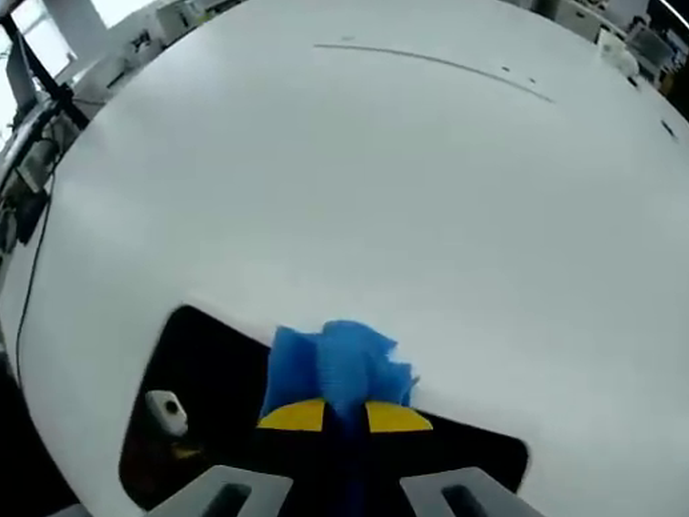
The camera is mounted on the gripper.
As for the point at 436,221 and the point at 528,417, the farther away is the point at 436,221.
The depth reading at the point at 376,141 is 20 cm.
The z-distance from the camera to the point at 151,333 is 15 cm.
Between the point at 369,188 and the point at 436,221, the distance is 5 cm.
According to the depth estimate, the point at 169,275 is 17 cm from the camera.
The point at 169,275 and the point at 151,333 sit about 4 cm from each other.
